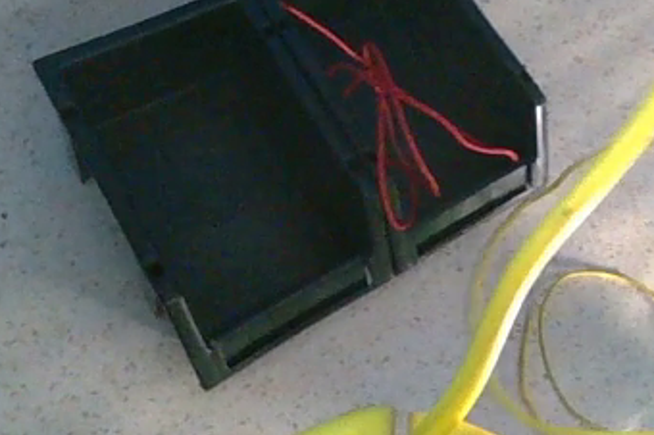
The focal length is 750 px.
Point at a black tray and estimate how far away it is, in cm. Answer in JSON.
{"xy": [247, 214], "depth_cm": 44.6}
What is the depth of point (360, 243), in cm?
41.6
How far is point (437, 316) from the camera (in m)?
0.456
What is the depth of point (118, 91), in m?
0.423
